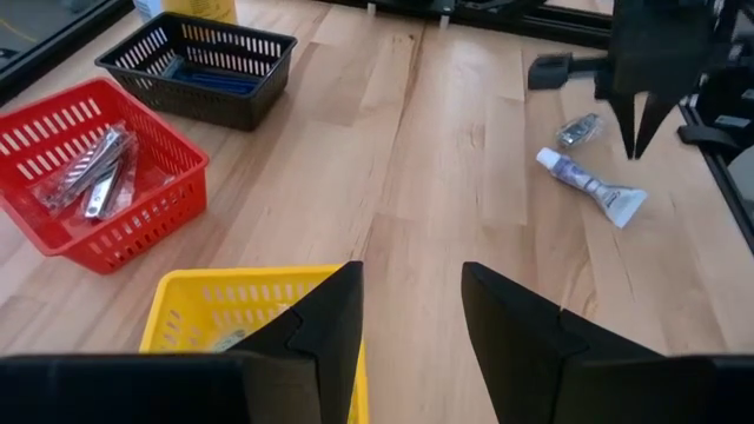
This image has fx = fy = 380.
The red basket at (48, 131) sideways from the fingers: how far in mm?

left by 281 mm

The black basket at (224, 47) sideways from the fingers: how far in mm?

left by 182 mm

If I want the jaws centered on the black basket at (224, 47) vertically in the wrist view, how far up or down do I go in mm?

up by 87 mm

the depth at the black basket at (224, 47) in mm?

about 415 mm

find the forward offset of the red basket at (48, 131) from the fingertips along the approach axis
Measure in mm.

about 215 mm

